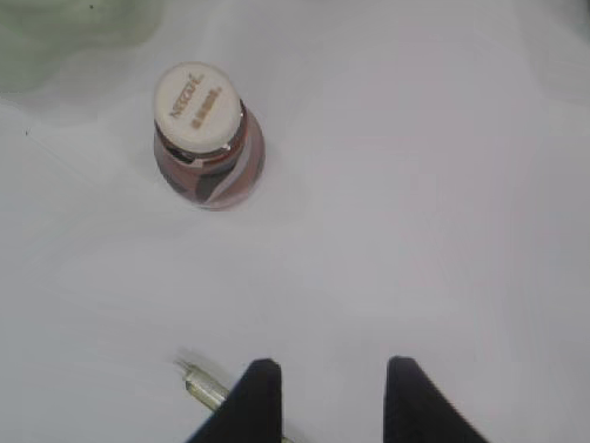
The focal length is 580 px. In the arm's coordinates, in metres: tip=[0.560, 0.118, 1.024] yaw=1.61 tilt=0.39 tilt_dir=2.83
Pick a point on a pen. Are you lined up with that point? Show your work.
Pen: pixel (201, 386)
Where the gripper would land: (272, 297)
Gap right in the image ~ -0.043 m
Gap up in the image ~ -0.054 m
Image right, in the arm's axes = (cos(yaw), sin(yaw)) = (cos(1.61), sin(1.61)) = (-0.039, 0.999)
Image up, in the arm's axes = (-sin(yaw), cos(yaw)) = (-0.999, -0.039)
Move = gap right * image right + gap up * image up = -0.043 * (-0.039, 0.999) + (-0.054) * (-0.999, -0.039) = (0.056, -0.041) m
Goal = tip + move = (0.560, 0.118) + (0.056, -0.041) = (0.616, 0.077) m
Distance to move = sqrt(0.056**2 + (-0.041)**2) = 0.069 m
Lined up (within 0.02 m)? 0.069 >= 0.02, so no
